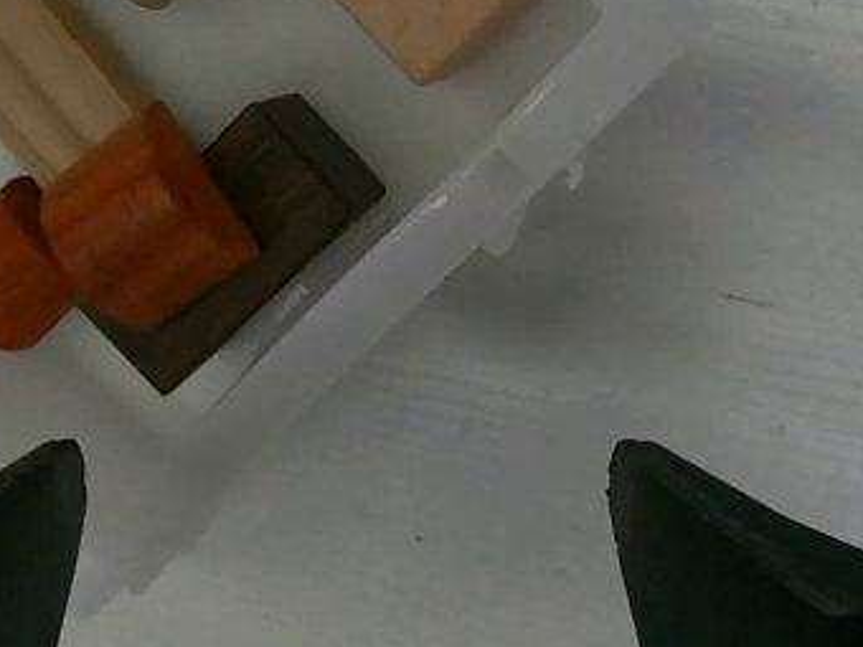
my fingertips and the white plastic tray @ <623, 16>, less than 9.4 inches apart? True or false?
Answer:
true
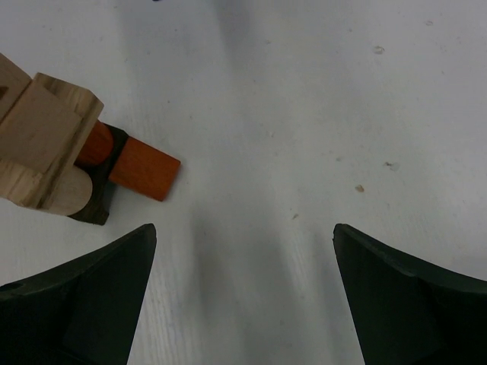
my fingertips and the orange-brown bar @ <144, 168>, less than 7 inches apart? True or false?
Answer:
true
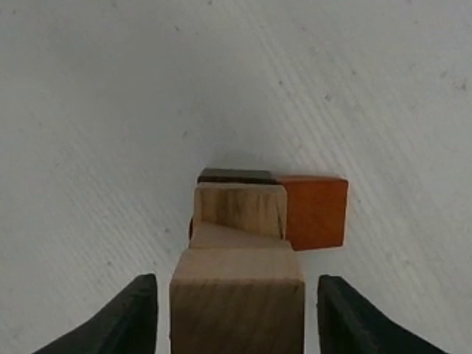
my fingertips and the orange block @ <312, 213>, less than 2.6 inches apart? True or false?
Answer:
false
